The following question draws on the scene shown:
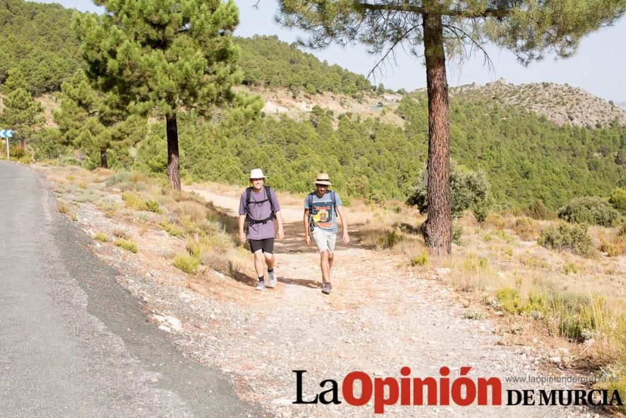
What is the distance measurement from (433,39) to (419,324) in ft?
19.6

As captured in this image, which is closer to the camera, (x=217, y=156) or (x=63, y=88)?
(x=63, y=88)

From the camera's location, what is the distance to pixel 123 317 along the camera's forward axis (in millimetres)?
4922

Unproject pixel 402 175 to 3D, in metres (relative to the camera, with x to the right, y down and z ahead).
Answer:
(12.21, -4.51, 66.56)

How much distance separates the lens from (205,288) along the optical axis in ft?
23.8

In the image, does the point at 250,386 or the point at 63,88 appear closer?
the point at 250,386

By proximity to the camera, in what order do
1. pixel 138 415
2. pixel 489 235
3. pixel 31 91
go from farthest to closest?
pixel 31 91, pixel 489 235, pixel 138 415

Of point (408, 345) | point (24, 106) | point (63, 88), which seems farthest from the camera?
point (24, 106)

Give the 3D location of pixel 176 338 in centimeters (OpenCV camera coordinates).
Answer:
(-138, 131, 496)

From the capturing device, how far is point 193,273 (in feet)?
25.3

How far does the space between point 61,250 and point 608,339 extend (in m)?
6.79

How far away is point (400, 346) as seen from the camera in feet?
18.2

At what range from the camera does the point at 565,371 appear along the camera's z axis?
15.0ft

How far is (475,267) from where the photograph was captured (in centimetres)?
870

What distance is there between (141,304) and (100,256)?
198 centimetres

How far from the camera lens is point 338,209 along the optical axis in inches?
303

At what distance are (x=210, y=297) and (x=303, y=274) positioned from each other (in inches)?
132

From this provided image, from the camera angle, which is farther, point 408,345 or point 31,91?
point 31,91

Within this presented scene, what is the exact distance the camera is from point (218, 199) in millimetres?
25297

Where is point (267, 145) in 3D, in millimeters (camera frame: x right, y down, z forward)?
(-6322, -8807, 68188)

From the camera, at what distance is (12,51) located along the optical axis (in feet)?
242

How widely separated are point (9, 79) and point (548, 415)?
64.3m

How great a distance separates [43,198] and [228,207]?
1132cm
